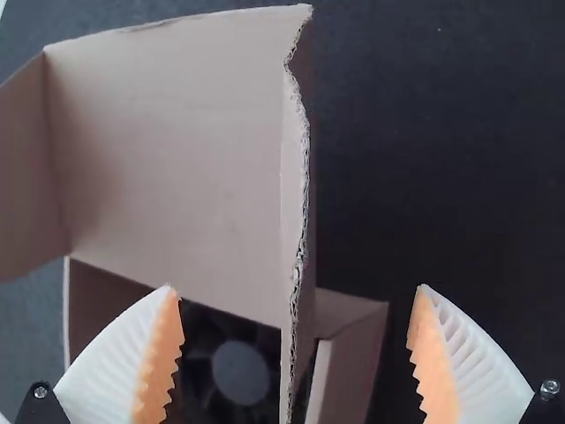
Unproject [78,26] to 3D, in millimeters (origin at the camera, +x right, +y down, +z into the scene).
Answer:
(-213, -197, 408)

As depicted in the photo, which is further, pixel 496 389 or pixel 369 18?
pixel 369 18

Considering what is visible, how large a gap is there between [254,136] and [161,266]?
79 millimetres

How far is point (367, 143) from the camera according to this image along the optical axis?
0.900ft

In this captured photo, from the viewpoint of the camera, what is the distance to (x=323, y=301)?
0.822 ft

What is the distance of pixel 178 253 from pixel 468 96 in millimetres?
174

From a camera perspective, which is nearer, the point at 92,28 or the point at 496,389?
the point at 496,389

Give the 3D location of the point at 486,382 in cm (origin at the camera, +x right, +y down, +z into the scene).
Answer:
(4.6, 3.7, 9.9)

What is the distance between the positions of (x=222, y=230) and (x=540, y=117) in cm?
17.8

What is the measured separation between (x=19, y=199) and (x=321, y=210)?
174 mm

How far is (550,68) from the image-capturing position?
0.727 ft

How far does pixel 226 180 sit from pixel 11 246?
0.131m

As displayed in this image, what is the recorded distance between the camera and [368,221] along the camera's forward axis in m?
0.274

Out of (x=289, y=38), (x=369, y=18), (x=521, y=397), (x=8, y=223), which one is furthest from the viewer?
(x=369, y=18)

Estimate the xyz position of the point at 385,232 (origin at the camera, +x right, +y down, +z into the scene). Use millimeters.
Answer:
(54, 6, 270)

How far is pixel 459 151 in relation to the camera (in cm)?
24.9

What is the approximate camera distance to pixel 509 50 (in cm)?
23.3

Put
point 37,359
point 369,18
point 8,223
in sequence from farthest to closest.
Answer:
point 37,359 > point 369,18 > point 8,223

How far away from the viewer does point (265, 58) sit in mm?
157

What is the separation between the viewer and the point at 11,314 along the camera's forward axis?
1.538 ft

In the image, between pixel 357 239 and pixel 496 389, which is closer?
pixel 496 389

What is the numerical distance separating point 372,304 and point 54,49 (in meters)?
0.216

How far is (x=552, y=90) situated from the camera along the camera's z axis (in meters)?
0.222
